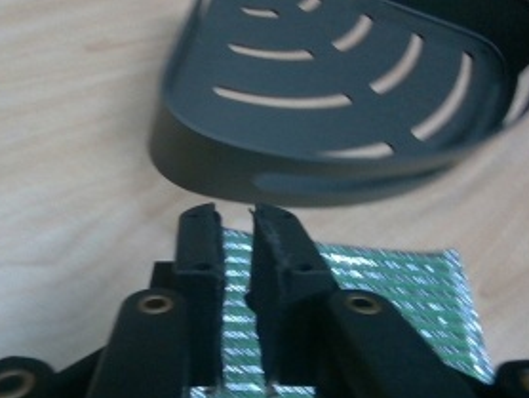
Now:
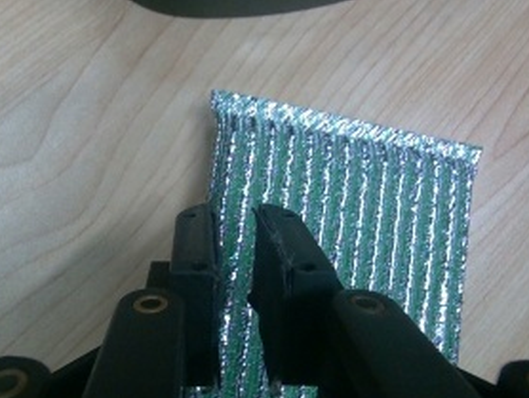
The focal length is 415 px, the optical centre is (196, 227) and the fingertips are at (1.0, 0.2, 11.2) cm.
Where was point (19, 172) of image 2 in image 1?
[43, 271]
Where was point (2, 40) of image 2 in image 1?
[62, 178]
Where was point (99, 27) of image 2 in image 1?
[132, 186]
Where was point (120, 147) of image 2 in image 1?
[124, 272]
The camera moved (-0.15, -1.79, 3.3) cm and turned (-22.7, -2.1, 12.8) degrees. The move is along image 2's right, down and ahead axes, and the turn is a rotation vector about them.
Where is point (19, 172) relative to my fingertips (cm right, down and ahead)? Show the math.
Match in image 1: (43, 271)
Lens distortion: small
Without the rotation = (43, 271) rotated by (22.7, 2.1, -12.8) degrees = (52, 137)
Shift in y = 137 − 172 = -35 px
Pixels from centre = 137 − 227 = -90 px
Depth = (focal length × move down − pixels from centre × move ahead) ÷ shift = (415 × (-1.79) − (-90) × 3.3) ÷ (-35) = (-742.85 − (-297)) ÷ (-35) = -445.85 ÷ (-35) = 12.7 cm
Right of the camera = (x − centre x) × depth ÷ focal length = (19 − 196) × 12.7 ÷ 415 = -5.4 cm
Down from the camera = (y − centre y) × depth ÷ focal length = (172 − 227) × 12.7 ÷ 415 = -1.7 cm
Offset = (right, down, depth) − fingertips = (-5.4, -1.7, 12.7) − (1.0, 0.2, 11.2) = (-6.4, -1.9, 1.5) cm
Between the fingers? no
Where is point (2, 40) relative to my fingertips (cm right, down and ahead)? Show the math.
Match in image 1: (62, 178)
Lens distortion: small
Without the rotation = (62, 178) rotated by (22.7, 2.1, -12.8) degrees = (36, 32)
Shift in x = 36 − 2 = 34 px
Pixels from centre = 36 − 196 = -160 px
Depth = (focal length × move right − pixels from centre × move ahead) ÷ shift = (415 × (-0.15) − (-160) × 3.3) ÷ 34 = (-62.25 − (-528)) ÷ 34 = 465.75 ÷ 34 = 13.7 cm
Right of the camera = (x − centre x) × depth ÷ focal length = (2 − 196) × 13.7 ÷ 415 = -6.4 cm
Down from the camera = (y − centre y) × depth ÷ focal length = (40 − 227) × 13.7 ÷ 415 = -6.2 cm
Offset = (right, down, depth) − fingertips = (-6.4, -6.2, 13.7) − (1.0, 0.2, 11.2) = (-7.4, -6.4, 2.5) cm
Between the fingers? no
